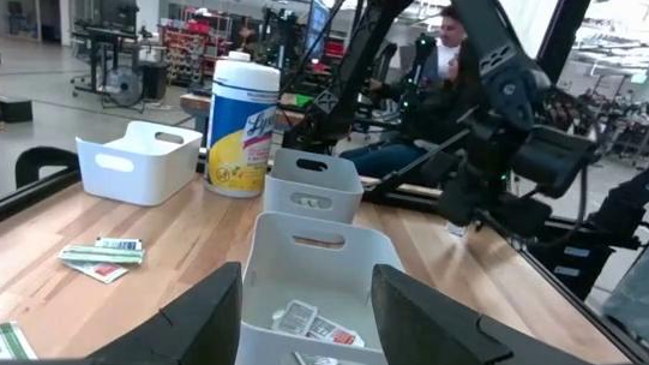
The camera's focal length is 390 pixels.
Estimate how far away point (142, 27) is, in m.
4.326
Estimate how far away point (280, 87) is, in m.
0.689
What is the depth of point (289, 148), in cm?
74.3
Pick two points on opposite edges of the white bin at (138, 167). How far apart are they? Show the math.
Actual span ≈ 20.8 cm
Edge pixels: (78, 151), (195, 173)
Span in the image = sqrt((195 - 78)^2 + (173 - 151)^2) = 119 px
